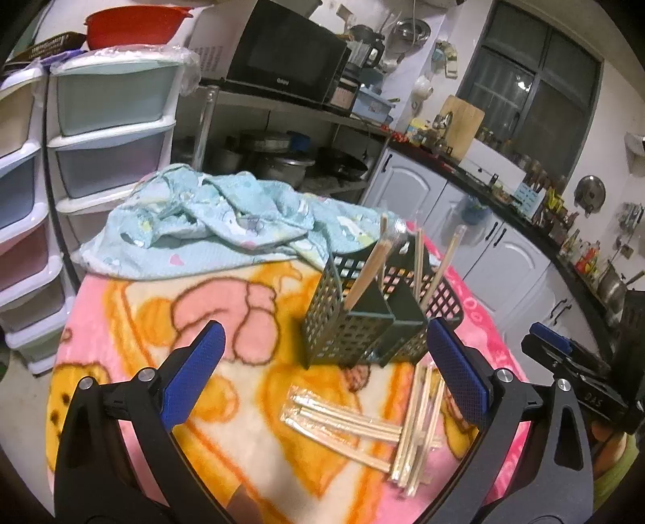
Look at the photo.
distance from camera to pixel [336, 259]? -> 270 mm.
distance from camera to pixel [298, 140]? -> 1035 mm.
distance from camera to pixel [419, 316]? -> 264 mm.
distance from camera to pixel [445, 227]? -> 1342 mm.
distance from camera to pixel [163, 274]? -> 286 mm.
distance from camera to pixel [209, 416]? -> 186 mm.
